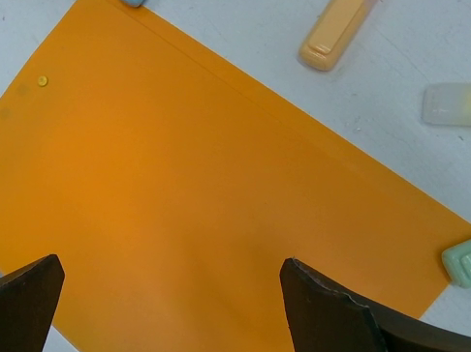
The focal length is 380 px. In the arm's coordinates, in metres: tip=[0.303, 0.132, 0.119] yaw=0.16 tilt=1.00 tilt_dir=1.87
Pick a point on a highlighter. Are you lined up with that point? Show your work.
Highlighter: at (348, 9)
Going straight down, the gripper lands at: (209, 266)
Error right in the image ≈ 0.087 m
Error up in the image ≈ 0.153 m
Image right, in the arm's axes = (cos(yaw), sin(yaw)) = (cos(0.16), sin(0.16)) = (0.987, 0.159)
Image up, in the arm's axes = (-sin(yaw), cos(yaw)) = (-0.159, 0.987)
Move = error right × image right + error up × image up = 0.087 × (0.987, 0.159) + 0.153 × (-0.159, 0.987) = (0.062, 0.165) m
Target = tip + move = (0.303, 0.132) + (0.062, 0.165) = (0.365, 0.297) m
Length of the move = √(0.062² + 0.165²) = 0.176 m
Lined up (within 0.02 m)? 0.176 ≥ 0.02, so no
